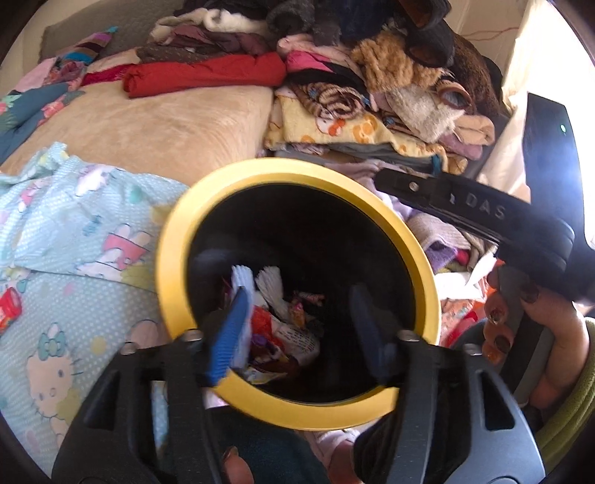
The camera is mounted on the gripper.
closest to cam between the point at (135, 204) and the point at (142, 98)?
the point at (135, 204)
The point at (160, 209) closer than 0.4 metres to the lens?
yep
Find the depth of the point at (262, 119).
0.603 metres
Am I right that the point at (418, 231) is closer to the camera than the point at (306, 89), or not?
yep
